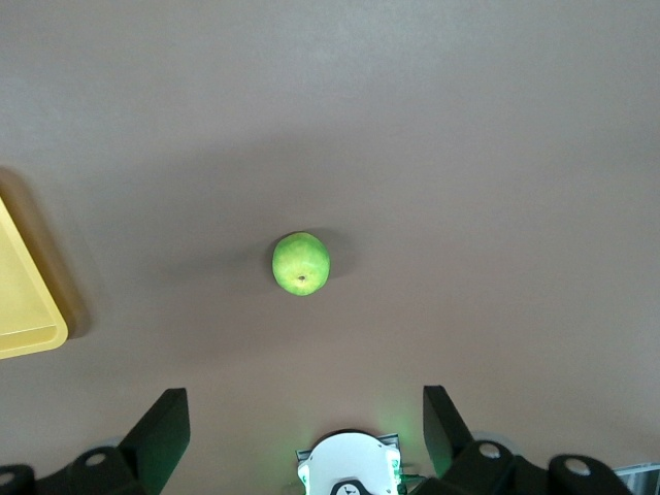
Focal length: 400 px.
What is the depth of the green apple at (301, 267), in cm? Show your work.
Real size ≈ 8.4 cm
Opposite edges: (301, 232), (301, 295)
Size in pixels = 295 − 232 = 63 px
Distance from the camera = focal length × real size / size in pixels = 400 × 8.4 / 63 = 53.3 cm
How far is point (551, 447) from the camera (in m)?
0.754
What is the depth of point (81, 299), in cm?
58.5
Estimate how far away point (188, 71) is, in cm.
47.7
